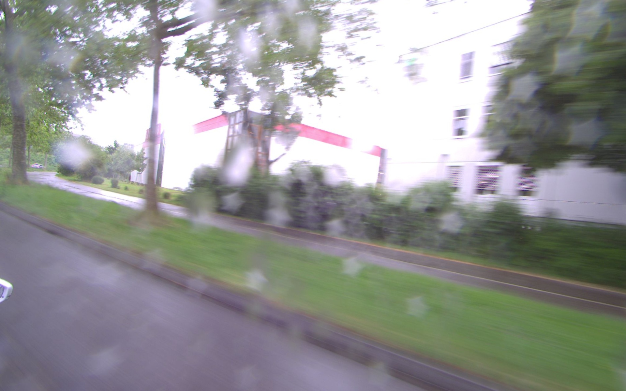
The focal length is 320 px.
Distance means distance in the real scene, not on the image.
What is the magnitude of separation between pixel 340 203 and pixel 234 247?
22.8 feet

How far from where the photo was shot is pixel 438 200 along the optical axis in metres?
11.9

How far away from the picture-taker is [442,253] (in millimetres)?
11190

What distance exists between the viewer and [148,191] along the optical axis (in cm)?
907

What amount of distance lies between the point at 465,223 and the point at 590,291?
4.34m

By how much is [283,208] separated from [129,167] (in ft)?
149

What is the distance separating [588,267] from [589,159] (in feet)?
10.4

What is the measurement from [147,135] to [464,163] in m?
20.3

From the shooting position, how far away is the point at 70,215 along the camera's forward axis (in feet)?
28.9

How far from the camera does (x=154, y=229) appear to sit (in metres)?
8.72

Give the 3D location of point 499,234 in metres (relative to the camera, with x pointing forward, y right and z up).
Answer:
(10.50, 6.05, -0.95)

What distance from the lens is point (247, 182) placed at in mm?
16668

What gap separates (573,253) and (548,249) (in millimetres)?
665

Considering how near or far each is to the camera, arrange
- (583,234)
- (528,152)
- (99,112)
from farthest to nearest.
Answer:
(99,112)
(528,152)
(583,234)

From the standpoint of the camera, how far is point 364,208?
42.4 feet

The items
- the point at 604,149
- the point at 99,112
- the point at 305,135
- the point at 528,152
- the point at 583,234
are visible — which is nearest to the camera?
the point at 604,149

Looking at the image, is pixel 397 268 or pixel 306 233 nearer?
pixel 397 268

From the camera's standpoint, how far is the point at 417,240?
40.0ft

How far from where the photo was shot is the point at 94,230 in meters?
7.69

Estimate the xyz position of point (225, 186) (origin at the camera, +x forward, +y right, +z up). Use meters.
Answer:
(17.13, -4.72, 0.90)

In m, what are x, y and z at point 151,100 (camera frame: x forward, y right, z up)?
(8.85, -4.49, 2.74)

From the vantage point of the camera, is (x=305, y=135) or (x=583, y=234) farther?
(x=305, y=135)
